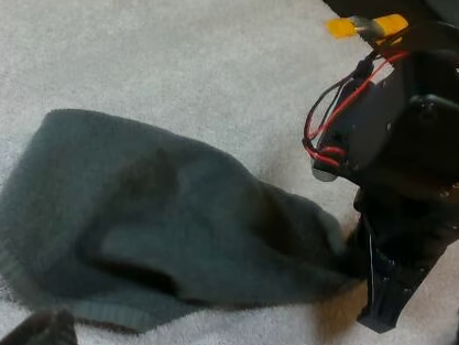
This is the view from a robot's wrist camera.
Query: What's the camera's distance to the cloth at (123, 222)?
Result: 489 mm
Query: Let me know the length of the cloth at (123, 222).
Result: 269 mm
